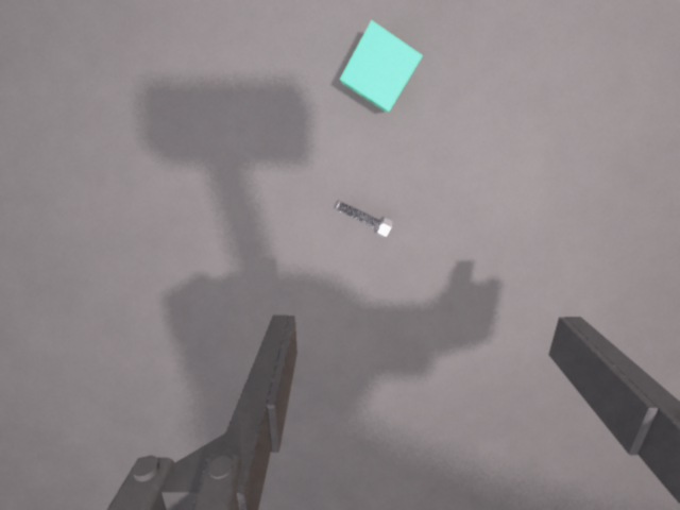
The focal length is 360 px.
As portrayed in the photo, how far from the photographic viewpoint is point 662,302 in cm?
21.9

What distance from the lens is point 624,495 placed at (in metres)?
0.276

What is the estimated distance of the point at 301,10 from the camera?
0.578 feet

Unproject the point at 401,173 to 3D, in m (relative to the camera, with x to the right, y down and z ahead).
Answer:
(0.034, -0.045, 0.201)

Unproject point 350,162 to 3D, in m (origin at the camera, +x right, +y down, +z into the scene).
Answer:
(0.006, -0.051, 0.200)

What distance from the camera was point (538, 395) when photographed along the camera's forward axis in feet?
0.815

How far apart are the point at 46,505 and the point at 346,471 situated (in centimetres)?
27.5

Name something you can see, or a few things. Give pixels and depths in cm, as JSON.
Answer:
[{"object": "cube", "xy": [379, 67], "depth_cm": 16.0}, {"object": "bolt", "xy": [367, 219], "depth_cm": 20.4}]

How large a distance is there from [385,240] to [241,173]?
91 mm

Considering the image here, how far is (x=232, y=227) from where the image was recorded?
219 mm

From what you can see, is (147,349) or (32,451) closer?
(147,349)

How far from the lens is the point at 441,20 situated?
174 mm

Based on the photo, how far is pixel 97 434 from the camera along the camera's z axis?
28.8 cm

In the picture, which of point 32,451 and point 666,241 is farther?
point 32,451

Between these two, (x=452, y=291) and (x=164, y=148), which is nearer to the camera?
(x=164, y=148)

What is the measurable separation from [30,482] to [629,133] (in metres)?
0.507

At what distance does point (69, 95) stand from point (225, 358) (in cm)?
18.2

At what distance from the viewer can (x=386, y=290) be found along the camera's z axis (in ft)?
0.745
